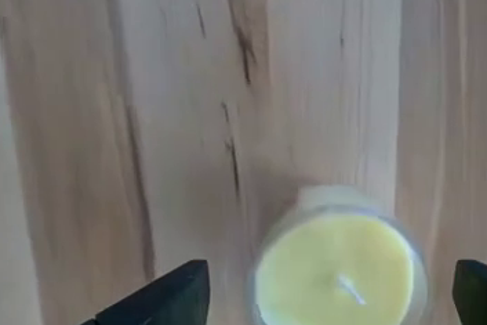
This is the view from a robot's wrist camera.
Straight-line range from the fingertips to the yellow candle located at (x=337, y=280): 20 mm.
